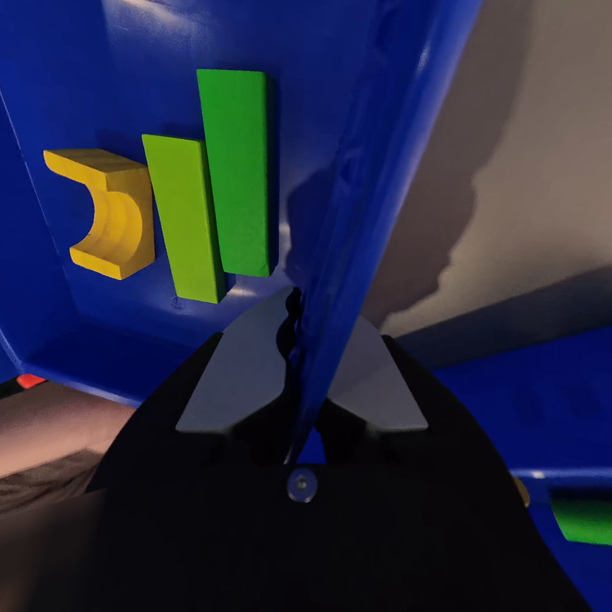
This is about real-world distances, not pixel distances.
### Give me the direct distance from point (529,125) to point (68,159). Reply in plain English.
Somewhere around 23.1 centimeters.

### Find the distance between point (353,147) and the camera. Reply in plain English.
That's 7.7 centimeters.

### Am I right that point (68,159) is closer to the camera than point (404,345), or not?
Yes

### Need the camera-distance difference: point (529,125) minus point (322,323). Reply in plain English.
Approximately 7.1 centimeters.

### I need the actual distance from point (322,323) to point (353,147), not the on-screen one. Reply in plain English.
Best guess: 5.5 centimeters.

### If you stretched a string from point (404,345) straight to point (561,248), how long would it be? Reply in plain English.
It's about 12.1 centimeters.

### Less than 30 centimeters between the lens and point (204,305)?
Yes

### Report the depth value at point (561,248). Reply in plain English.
Roughly 15.6 centimeters from the viewpoint.

